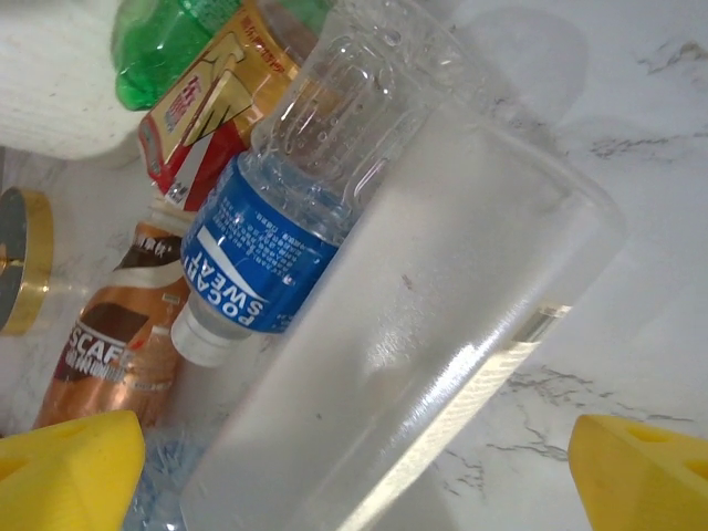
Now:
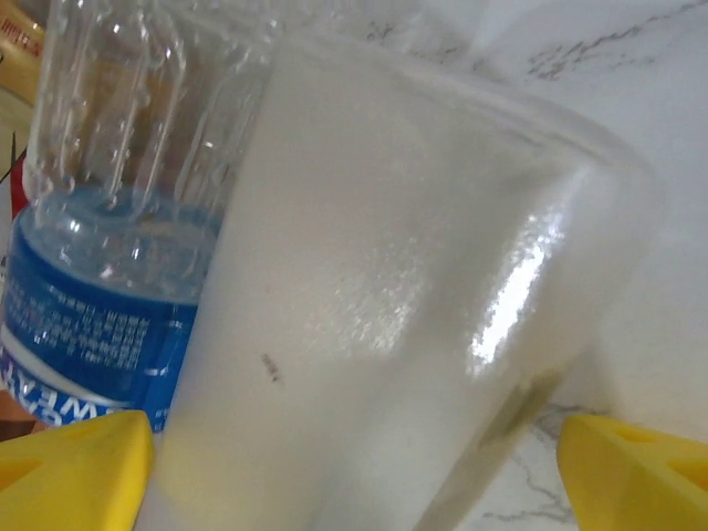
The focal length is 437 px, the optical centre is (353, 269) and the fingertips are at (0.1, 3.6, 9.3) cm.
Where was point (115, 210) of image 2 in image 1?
[313, 171]
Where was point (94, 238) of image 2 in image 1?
[291, 184]
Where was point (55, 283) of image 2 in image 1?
[256, 206]
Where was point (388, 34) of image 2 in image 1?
[501, 103]
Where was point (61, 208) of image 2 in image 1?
[281, 161]
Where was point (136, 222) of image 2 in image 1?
[323, 182]
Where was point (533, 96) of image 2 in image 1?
[575, 168]
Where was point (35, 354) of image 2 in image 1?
[223, 250]
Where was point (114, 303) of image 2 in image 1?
[289, 229]
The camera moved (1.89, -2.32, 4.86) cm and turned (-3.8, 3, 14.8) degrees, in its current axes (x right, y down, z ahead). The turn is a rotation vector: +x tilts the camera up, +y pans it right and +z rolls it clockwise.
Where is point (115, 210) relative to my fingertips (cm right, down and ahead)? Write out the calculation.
Same point in image 1: (313, 171)
Lens distortion: small
Without the rotation = (313, 171) rotated by (3.8, -3, -14.8) degrees = (261, 156)
Disparity in x = 261 - 115 = 146 px
Pixels from centre = 261 - 353 = -92 px
Depth = (focal length · move right - pixels from centre · move ahead) / disparity = (437 · 1.89 - (-92) · 4.86) / 146 = (825.93 - (-447.12)) / 146 = 1273.05 / 146 = 8.7 cm
Right of the camera = (x - centre x) · depth / focal length = (115 - 353) · 8.7 / 437 = -4.7 cm
Down from the camera = (y - centre y) · depth / focal length = (210 - 269) · 8.7 / 437 = -1.2 cm
From the fingertips = (right, down, depth) - fingertips = (-4.7, -1.2, 8.7) - (0.1, 3.6, 9.3) = (-4.8, -4.8, -0.6) cm
Between the fingers? no
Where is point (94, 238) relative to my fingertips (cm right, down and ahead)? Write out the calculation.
Same point in image 1: (291, 184)
Lens distortion: small
Without the rotation = (291, 184) rotated by (3.8, -3, -14.8) degrees = (243, 175)
Disparity in x = 243 - 94 = 149 px
Pixels from centre = 243 - 353 = -110 px
Depth = (focal length · move right - pixels from centre · move ahead) / disparity = (437 · 1.89 - (-110) · 4.86) / 149 = (825.93 - (-534.6)) / 149 = 1360.53 / 149 = 9.1 cm
Right of the camera = (x - centre x) · depth / focal length = (94 - 353) · 9.1 / 437 = -5.4 cm
Down from the camera = (y - centre y) · depth / focal length = (238 - 269) · 9.1 / 437 = -0.6 cm
From the fingertips = (right, down, depth) - fingertips = (-5.4, -0.6, 9.1) - (0.1, 3.6, 9.3) = (-5.5, -4.2, -0.2) cm
Between the fingers? no
